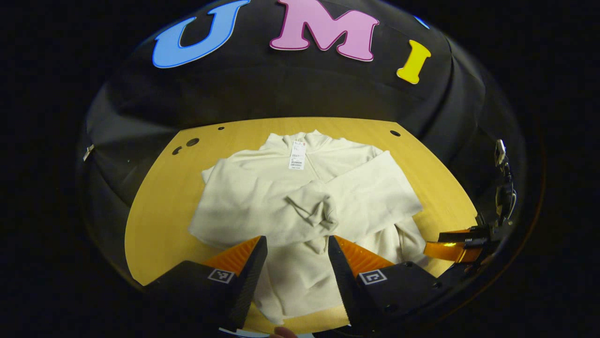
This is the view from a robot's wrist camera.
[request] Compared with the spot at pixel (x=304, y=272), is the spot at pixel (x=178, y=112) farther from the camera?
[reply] yes
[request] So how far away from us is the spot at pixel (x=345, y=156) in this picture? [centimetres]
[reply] 42.1 centimetres
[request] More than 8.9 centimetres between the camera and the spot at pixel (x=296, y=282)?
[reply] yes
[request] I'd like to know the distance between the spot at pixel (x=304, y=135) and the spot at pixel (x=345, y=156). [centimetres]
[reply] 16.4 centimetres
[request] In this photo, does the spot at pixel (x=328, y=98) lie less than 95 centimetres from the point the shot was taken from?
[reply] yes
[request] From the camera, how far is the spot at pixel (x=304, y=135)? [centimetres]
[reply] 49.5 centimetres
